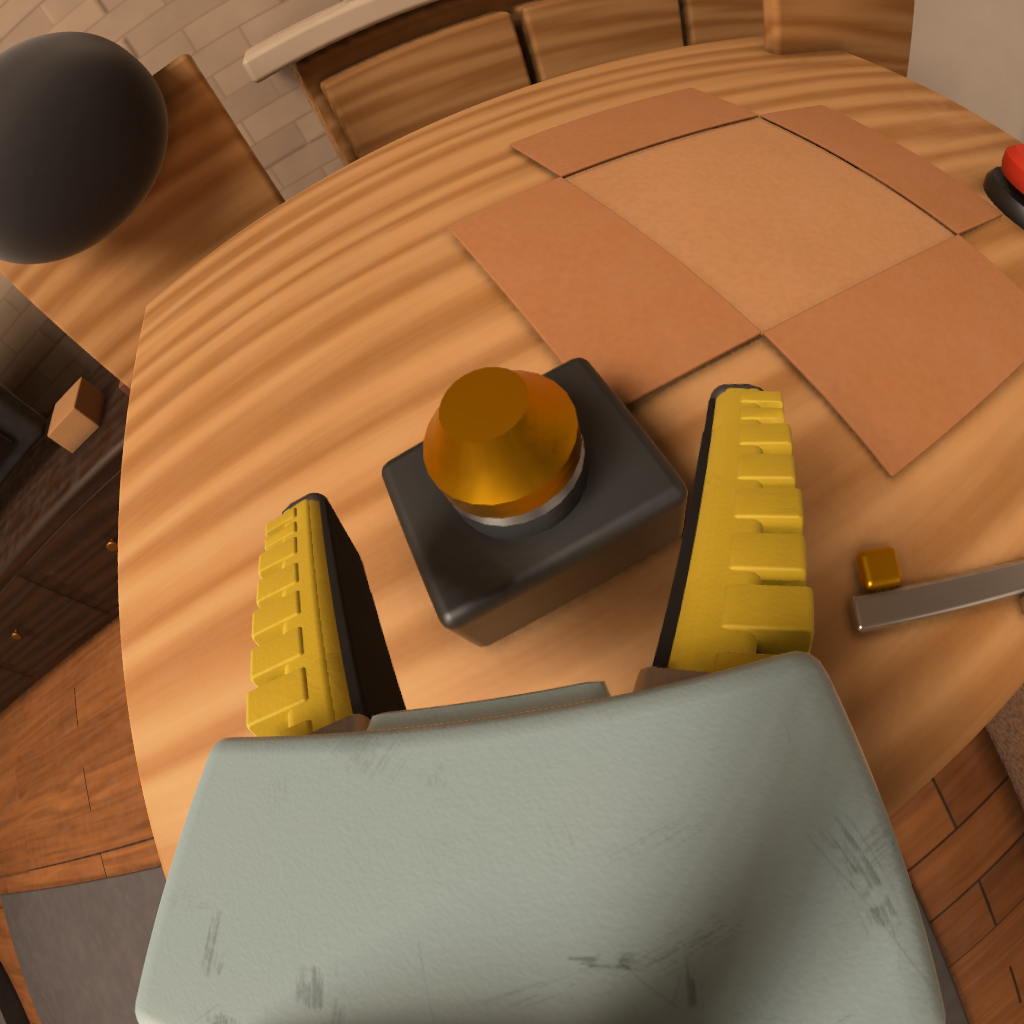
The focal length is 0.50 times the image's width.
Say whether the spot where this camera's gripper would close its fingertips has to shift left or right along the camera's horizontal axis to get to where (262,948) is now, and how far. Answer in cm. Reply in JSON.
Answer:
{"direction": "left", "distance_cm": 2.7}

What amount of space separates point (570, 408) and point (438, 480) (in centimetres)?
4.7

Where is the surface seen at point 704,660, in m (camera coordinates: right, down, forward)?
(0.025, 0.019, 0.061)

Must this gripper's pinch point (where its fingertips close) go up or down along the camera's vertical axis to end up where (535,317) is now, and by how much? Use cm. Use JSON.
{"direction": "up", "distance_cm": 10.1}

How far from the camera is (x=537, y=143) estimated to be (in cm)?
37.6

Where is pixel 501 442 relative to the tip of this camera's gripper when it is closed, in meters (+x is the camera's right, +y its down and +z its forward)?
(-0.005, -0.011, 0.003)

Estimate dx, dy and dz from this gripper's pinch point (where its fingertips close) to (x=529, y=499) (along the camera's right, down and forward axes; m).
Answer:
(0.003, 0.005, 0.013)

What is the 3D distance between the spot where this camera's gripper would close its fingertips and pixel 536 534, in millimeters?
39

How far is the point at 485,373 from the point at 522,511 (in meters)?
0.044

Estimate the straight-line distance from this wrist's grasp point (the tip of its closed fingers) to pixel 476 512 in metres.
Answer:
0.025

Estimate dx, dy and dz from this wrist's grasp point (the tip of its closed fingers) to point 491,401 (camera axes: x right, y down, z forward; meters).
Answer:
(-0.008, -0.024, 0.008)

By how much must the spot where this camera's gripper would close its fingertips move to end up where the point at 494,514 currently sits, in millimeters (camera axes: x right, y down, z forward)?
(-8, 9, 19)

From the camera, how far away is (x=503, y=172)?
373 mm

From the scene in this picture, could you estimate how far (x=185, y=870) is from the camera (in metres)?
0.041

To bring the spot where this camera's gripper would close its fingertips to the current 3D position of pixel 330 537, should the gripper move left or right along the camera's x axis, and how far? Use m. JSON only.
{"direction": "left", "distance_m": 0.047}

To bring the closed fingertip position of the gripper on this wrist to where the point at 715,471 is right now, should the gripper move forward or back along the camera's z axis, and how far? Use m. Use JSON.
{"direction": "back", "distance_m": 0.046}

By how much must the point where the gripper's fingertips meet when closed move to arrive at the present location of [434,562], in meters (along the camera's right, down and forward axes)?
(-0.030, 0.026, 0.041)

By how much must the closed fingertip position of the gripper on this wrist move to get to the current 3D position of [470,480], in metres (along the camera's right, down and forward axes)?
(-0.014, -0.001, 0.011)

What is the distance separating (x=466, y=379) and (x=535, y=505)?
4.5 cm

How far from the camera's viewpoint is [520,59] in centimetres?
64.5
